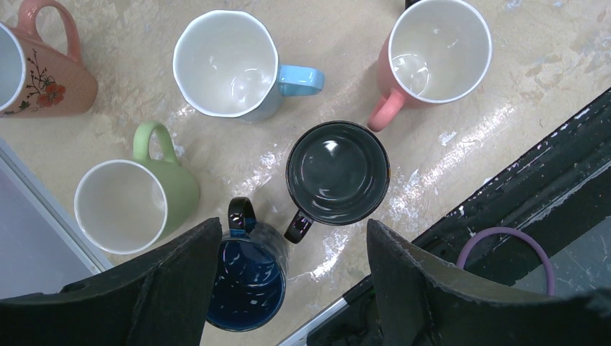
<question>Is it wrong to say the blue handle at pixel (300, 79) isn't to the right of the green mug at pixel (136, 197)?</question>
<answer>yes</answer>
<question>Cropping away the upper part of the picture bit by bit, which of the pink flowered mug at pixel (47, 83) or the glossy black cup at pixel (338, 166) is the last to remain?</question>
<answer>the glossy black cup</answer>
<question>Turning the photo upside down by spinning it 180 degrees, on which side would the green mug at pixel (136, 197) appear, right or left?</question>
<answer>right</answer>
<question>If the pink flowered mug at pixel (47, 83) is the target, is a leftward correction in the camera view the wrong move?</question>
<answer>no</answer>
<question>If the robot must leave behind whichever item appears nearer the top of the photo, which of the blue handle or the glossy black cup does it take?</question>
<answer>the glossy black cup</answer>
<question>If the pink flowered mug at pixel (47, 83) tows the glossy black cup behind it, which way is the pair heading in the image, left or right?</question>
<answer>left</answer>
